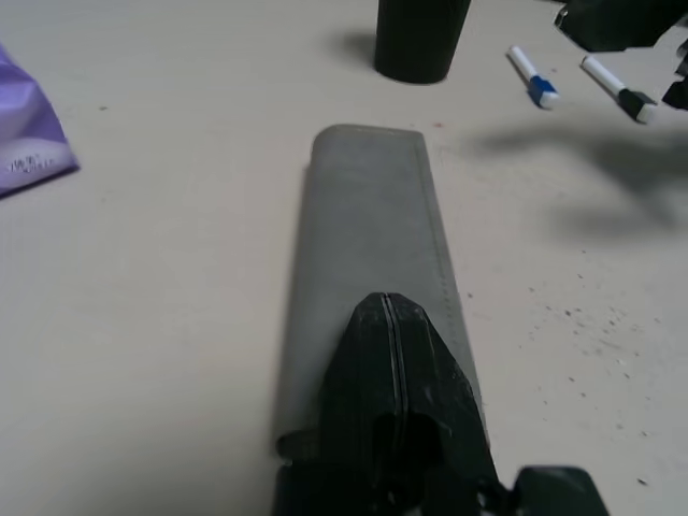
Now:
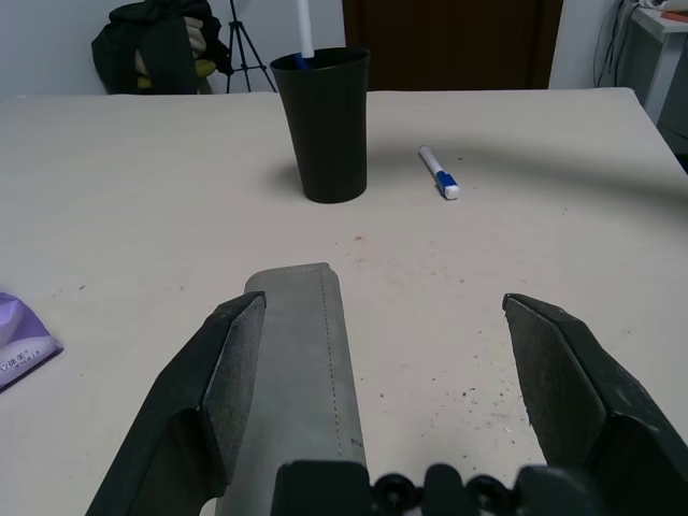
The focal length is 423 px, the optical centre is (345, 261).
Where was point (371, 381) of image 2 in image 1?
[458, 277]
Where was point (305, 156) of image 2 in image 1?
[394, 13]
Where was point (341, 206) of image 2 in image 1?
[416, 88]
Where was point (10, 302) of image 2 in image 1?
[24, 83]
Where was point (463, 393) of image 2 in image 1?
[567, 313]
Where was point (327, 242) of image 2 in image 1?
[401, 121]
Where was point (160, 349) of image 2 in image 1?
[200, 192]
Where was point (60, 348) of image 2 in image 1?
[76, 166]
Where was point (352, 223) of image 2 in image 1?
[430, 107]
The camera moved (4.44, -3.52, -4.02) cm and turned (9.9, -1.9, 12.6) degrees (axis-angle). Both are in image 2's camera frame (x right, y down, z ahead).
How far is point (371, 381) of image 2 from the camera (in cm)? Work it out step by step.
In image 1: (458, 277)
Lens distortion: small
With the camera's turn undone = (458, 277) rotated by (-9.9, 1.9, -12.6) degrees = (484, 324)
Shift in x = 484 - 371 = 113 px
Pixels from centre = 484 - 345 = 139 px
Depth = (focal length × move right - pixels from centre × move ahead) / shift = (423 × 4.44 - 139 × (-4.02)) / 113 = (1878.12 - (-558.78)) / 113 = 2436.9 / 113 = 21.6 cm
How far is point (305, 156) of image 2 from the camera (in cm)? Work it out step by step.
In image 1: (394, 13)
Lens distortion: small
With the camera's turn undone = (394, 13) rotated by (-9.9, 1.9, -12.6) degrees = (360, 96)
Shift in y = 96 - 156 = -60 px
Pixels from centre = 96 - 261 = -165 px
Depth = (focal length × move down - pixels from centre × move ahead) / shift = (423 × (-3.52) - (-165) × (-4.02)) / (-60) = (-1488.96 - 663.3) / (-60) = -2152.26 / (-60) = 35.9 cm
